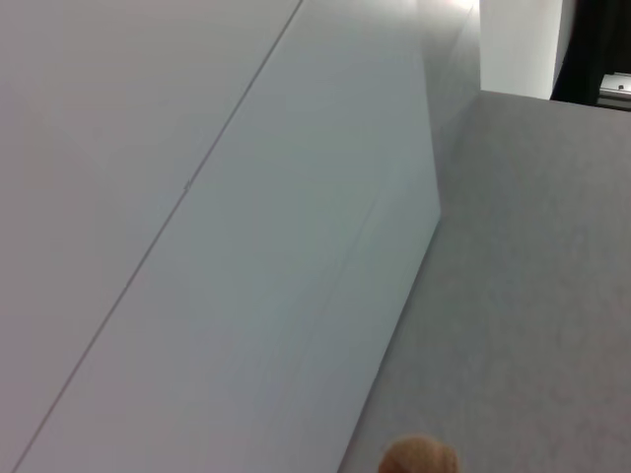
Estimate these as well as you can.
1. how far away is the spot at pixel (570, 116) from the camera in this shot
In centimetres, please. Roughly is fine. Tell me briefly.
The depth of the spot at pixel (570, 116) is 117 centimetres.
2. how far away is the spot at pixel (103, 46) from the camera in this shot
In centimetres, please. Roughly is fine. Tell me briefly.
The depth of the spot at pixel (103, 46) is 39 centimetres.
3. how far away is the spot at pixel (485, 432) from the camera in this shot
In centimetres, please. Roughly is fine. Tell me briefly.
The depth of the spot at pixel (485, 432) is 91 centimetres.
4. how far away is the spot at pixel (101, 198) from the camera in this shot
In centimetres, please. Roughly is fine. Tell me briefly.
The depth of the spot at pixel (101, 198) is 42 centimetres.
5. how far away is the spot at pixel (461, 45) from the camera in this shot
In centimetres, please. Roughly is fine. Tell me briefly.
The depth of the spot at pixel (461, 45) is 107 centimetres.
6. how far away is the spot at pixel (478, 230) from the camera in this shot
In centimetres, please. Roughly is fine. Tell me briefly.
The depth of the spot at pixel (478, 230) is 109 centimetres.
